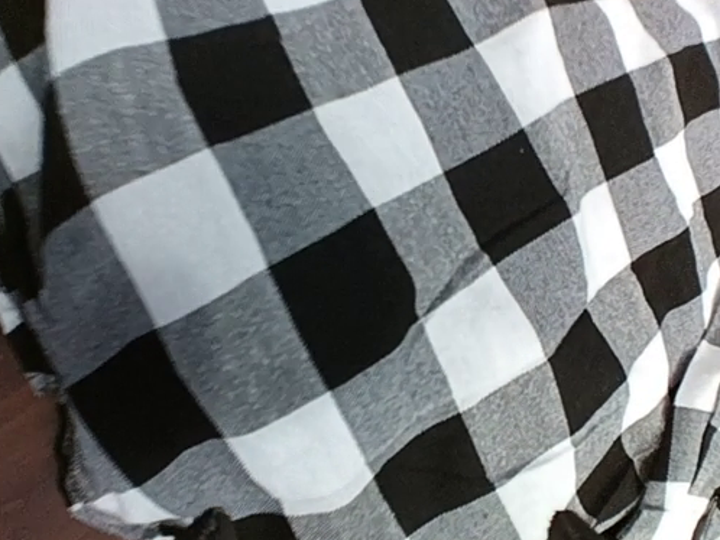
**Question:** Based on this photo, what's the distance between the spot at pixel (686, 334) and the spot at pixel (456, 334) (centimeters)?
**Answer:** approx. 14.3 centimeters

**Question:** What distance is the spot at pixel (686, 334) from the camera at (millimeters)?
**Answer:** approx. 208 millimeters

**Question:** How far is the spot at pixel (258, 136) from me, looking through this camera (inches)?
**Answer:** approx. 5.7 inches

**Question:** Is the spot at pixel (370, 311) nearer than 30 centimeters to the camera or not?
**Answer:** yes

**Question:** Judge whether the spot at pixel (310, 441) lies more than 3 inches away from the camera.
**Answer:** yes

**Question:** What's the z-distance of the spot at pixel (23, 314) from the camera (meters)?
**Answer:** approx. 0.139 meters

